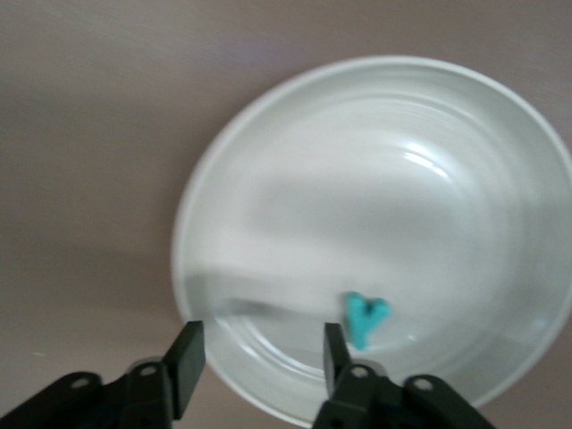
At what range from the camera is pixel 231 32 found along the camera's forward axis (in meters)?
0.16

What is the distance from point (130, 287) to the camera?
0.20 m

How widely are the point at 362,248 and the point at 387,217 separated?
0.02 m

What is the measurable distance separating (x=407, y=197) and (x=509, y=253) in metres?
0.06

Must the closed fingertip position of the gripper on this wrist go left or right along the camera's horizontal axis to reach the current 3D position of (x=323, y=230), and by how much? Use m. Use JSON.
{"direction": "right", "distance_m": 0.030}

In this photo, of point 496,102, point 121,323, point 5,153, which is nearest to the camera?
point 496,102

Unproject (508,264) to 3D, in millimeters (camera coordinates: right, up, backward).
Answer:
(118, -26, -183)

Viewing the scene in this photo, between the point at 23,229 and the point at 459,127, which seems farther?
the point at 23,229

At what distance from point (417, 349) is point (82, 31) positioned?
242 mm

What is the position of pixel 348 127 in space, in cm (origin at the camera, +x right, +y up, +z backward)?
(2.9, 4.2, -16.6)

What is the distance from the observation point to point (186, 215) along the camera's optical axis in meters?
0.16

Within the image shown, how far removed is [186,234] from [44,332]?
0.400ft

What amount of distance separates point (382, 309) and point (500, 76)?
0.13m

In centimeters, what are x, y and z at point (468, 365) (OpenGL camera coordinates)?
(10.3, -8.6, -19.6)

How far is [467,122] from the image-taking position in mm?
160

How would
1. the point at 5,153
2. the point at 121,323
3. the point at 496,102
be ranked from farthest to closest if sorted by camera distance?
the point at 121,323
the point at 5,153
the point at 496,102

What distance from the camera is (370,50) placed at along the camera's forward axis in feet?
0.54

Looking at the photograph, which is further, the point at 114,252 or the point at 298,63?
the point at 114,252

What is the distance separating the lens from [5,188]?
0.591 feet

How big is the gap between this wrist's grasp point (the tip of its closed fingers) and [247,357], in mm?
38

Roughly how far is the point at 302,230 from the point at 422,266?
0.07 metres

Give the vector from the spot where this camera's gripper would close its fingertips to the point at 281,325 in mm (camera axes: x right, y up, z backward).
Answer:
(7, -3, -33)

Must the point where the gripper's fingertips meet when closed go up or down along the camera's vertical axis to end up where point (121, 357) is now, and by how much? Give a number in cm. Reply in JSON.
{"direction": "down", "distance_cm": 2.7}

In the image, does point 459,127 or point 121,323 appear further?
point 121,323

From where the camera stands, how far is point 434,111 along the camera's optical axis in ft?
0.52

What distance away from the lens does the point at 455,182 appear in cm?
17.5

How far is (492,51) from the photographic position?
6.46 inches
